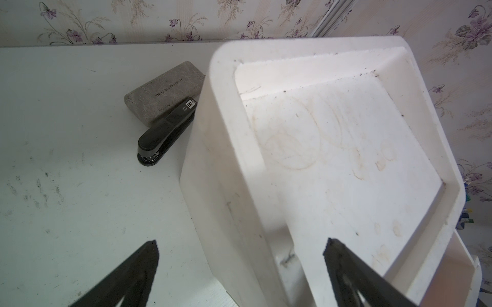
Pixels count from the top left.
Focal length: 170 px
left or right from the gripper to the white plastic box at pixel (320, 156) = right
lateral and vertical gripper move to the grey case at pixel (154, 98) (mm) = 168 to the left, 25 up
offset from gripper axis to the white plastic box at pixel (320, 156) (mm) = 64 to the right, 21 up
